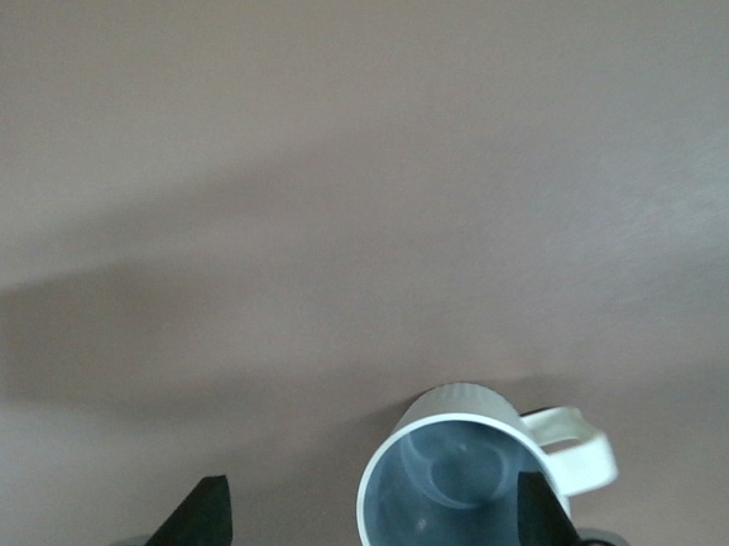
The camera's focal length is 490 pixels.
What is the lateral distance, with direction, from the gripper tips to the cup located at (436,499) in centimetres? A rough figure will do. -> 3 cm to the right, approximately.
What's the forward offset of the cup located at (436,499) from the fingertips along the tool axis in centimetres? A rough figure will do. -> Around 10 cm to go.
